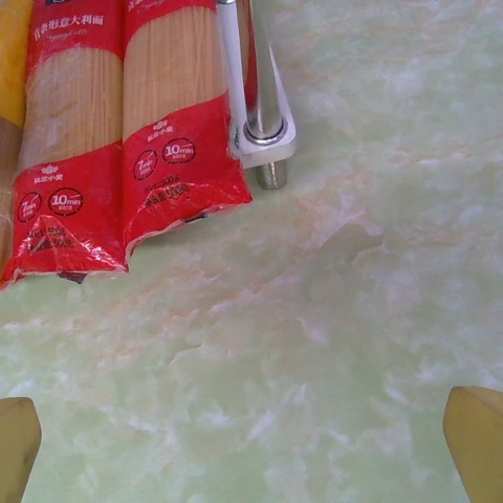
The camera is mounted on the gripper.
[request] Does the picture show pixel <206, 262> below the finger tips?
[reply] No.
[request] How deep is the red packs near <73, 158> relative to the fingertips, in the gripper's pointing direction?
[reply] About 0.202 metres.
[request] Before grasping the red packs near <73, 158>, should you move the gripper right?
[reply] No
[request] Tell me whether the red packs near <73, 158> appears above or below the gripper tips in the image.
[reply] Above.
